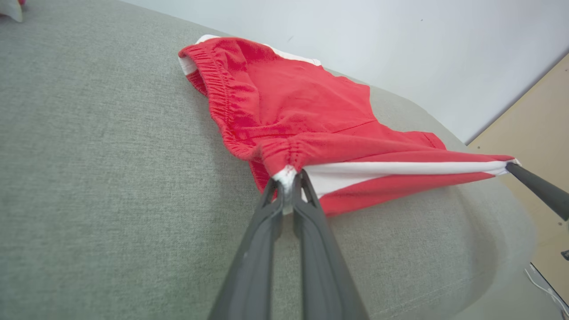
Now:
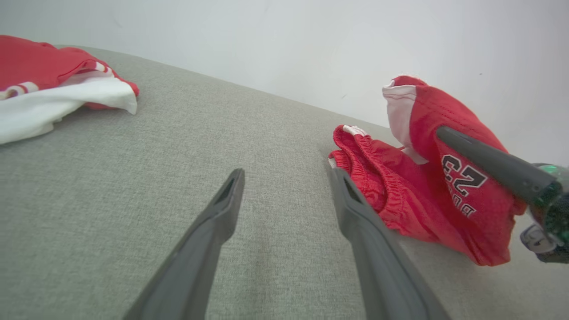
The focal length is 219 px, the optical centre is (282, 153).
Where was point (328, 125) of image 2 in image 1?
hidden
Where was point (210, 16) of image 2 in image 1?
out of view
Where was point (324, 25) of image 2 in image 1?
out of view
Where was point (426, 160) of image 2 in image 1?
moved
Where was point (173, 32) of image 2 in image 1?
out of view
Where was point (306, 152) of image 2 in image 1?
hidden
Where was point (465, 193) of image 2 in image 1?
moved
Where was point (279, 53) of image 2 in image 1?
out of view
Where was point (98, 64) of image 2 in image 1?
out of view
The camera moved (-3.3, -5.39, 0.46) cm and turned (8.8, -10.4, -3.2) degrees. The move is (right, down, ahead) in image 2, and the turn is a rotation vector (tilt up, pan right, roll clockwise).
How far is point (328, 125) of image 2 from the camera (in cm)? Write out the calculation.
Match in image 1: hidden, so can't triangulate
Depth by eye ≈ 35.6 cm
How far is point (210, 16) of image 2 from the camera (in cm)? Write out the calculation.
Match in image 1: out of view, so can't triangulate
Depth by eye ≈ 46.3 cm
